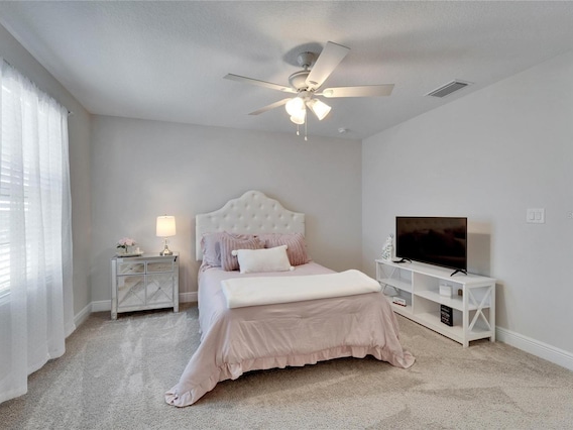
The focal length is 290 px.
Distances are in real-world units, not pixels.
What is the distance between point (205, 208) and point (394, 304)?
2.85 m

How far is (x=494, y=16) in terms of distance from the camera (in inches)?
74.1

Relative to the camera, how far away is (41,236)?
2.22 m

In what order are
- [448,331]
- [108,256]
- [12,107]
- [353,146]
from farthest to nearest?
1. [353,146]
2. [108,256]
3. [448,331]
4. [12,107]

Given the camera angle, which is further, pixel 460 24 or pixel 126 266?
pixel 126 266

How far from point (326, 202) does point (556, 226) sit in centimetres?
281

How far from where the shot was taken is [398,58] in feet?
7.75

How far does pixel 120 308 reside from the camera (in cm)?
337

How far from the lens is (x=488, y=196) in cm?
297

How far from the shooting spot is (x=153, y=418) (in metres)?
1.75

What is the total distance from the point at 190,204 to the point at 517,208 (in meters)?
3.74

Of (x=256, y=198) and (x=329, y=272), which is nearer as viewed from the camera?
(x=329, y=272)

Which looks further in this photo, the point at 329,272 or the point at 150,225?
the point at 150,225

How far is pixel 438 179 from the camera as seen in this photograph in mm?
3523

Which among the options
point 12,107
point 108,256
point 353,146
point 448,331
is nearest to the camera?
point 12,107

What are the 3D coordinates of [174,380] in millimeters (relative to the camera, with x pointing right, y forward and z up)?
(-855, 2163, -1252)

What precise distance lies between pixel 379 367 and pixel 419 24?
2.55 m

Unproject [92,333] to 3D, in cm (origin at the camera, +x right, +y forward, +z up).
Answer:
(-203, 295, -124)

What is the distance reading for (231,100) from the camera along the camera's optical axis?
3193mm

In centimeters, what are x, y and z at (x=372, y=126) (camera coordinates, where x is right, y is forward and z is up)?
(125, 420, 128)

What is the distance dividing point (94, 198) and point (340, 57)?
344cm

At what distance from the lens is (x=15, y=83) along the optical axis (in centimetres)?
196

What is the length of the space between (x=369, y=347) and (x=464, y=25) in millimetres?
2457
